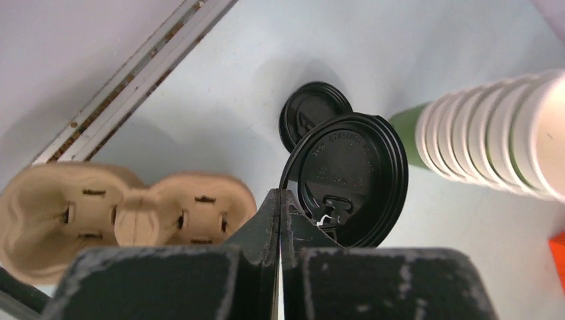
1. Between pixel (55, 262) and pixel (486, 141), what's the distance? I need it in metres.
around 0.367 m
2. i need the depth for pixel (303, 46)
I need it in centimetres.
around 35.4 cm
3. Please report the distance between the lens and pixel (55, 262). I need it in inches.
around 9.8 in
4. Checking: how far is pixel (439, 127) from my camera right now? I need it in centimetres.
around 25.4 cm
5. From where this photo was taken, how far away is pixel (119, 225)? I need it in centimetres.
around 25.2 cm
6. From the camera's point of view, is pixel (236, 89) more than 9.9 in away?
yep
